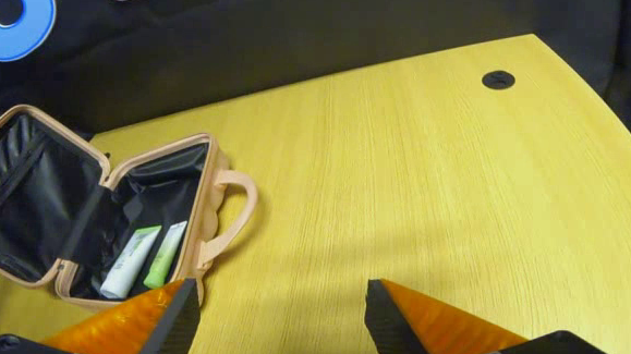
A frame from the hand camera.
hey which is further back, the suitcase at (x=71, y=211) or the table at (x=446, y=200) The suitcase.
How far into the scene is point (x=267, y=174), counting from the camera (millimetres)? 514 mm.
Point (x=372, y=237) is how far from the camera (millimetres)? 381 mm.
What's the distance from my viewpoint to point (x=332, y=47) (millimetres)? 556 mm.
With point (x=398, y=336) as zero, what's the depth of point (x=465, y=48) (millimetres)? 456 mm.
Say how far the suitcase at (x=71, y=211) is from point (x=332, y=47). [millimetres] 556 mm.
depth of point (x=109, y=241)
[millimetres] 481 mm.
